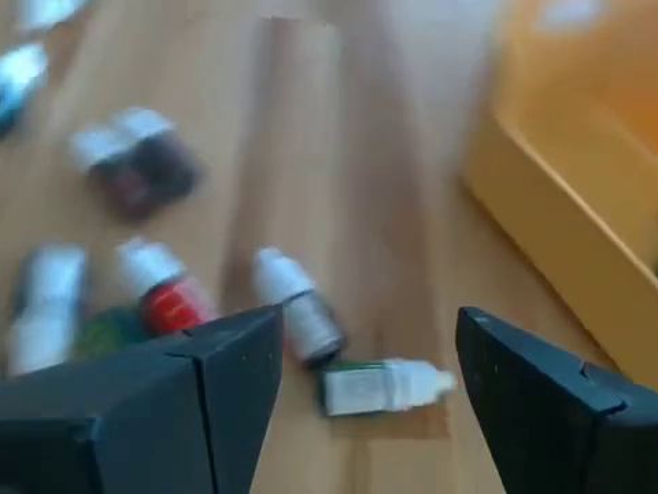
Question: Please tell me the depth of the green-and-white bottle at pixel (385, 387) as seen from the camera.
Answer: 14.9 cm

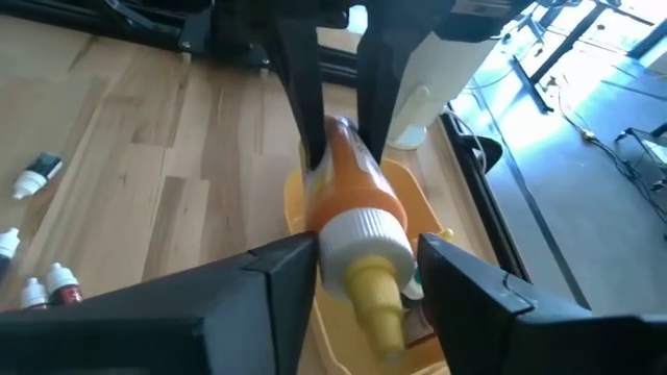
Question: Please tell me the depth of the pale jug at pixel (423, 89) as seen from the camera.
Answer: 41.2 cm

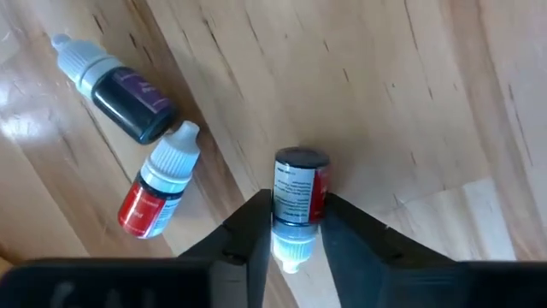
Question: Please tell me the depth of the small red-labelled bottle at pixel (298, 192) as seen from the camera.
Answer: 8.6 cm

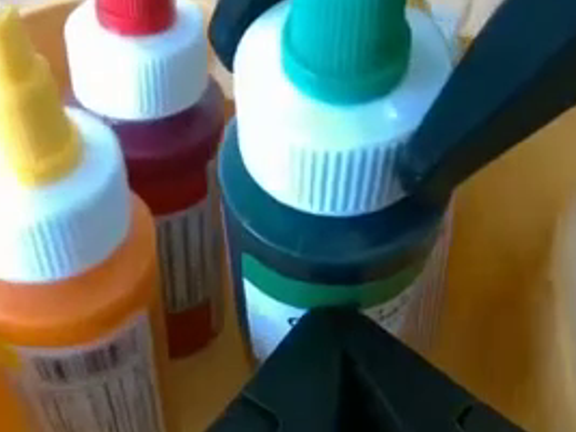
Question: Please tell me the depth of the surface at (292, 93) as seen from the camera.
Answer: 9.4 cm

